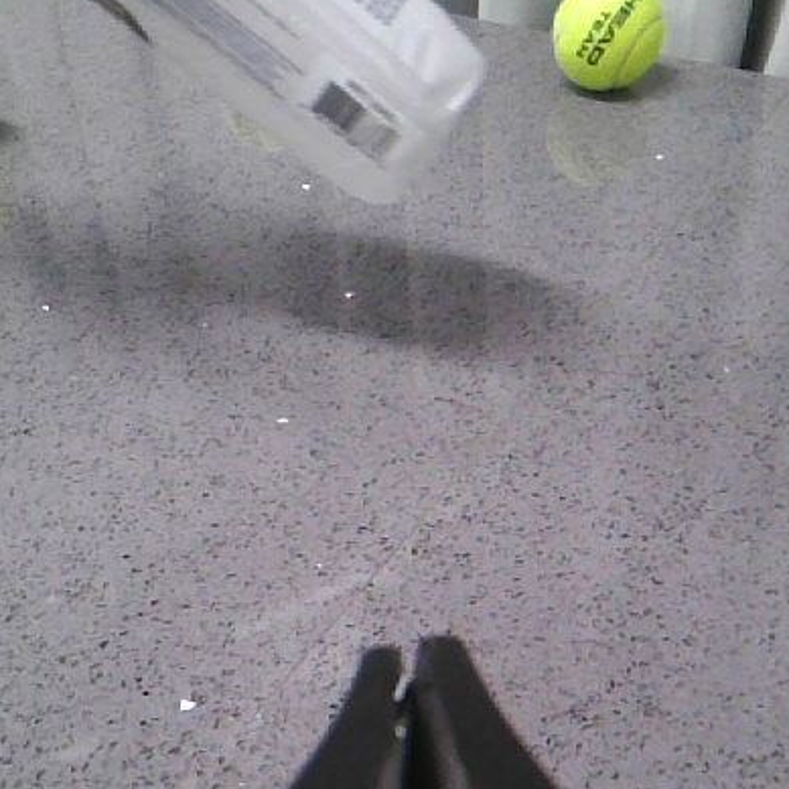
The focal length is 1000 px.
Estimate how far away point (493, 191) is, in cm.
53.8
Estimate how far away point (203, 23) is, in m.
0.34
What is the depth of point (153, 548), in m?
0.36
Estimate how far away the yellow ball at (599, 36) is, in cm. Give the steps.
Physical size: about 6.5 cm
Edge pixels: (552, 36), (664, 36)
Size in pixels = 664 - 552 = 112 px
Distance from the camera = focal length * physical size / size in pixels = 1000 * 6.5 / 112 = 58.0 cm
